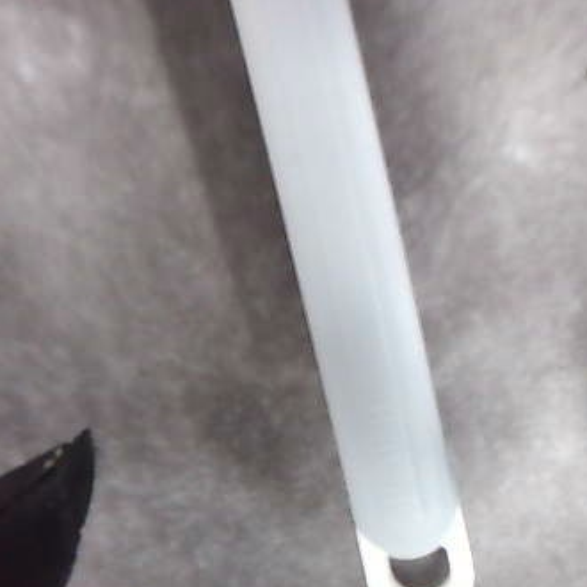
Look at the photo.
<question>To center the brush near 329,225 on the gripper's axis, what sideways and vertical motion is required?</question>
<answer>Left: 6 mm, up: 36 mm.</answer>
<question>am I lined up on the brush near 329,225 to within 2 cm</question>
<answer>No</answer>
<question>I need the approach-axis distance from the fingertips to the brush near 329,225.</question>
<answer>13 mm.</answer>
